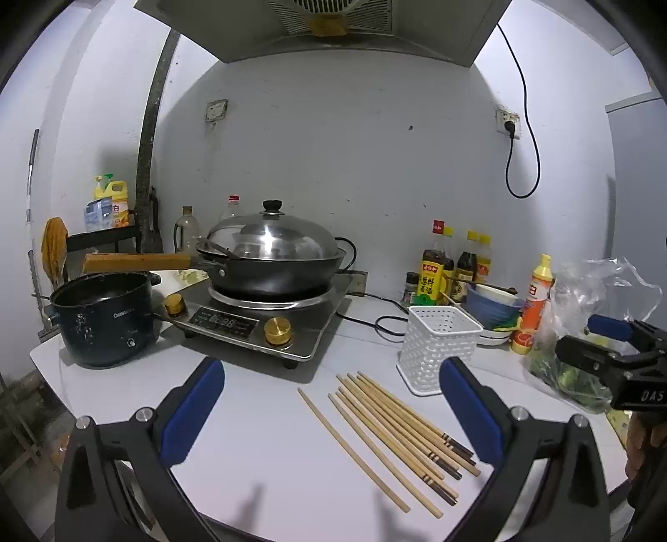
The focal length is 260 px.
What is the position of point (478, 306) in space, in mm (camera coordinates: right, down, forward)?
(346, 53, 525)

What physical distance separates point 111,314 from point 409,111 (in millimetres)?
890

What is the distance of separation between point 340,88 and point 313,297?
67.1 centimetres

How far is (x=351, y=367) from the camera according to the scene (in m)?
0.433

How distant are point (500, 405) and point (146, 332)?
520mm

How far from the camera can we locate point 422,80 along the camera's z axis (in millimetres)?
579

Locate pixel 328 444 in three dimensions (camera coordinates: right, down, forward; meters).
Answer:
(-0.002, 0.195, 0.267)

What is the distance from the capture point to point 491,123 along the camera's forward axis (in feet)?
1.873

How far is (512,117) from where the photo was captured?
0.538 m

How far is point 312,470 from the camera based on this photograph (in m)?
0.229

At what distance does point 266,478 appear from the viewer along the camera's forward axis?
0.689 ft

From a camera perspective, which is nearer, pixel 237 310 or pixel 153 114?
pixel 237 310

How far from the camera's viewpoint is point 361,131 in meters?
0.673

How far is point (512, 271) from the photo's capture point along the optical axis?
0.683m

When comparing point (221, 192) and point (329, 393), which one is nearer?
point (329, 393)

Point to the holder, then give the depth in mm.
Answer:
(440, 346), 329 mm

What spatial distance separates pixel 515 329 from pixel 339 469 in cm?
46.1

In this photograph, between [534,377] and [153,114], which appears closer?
[534,377]
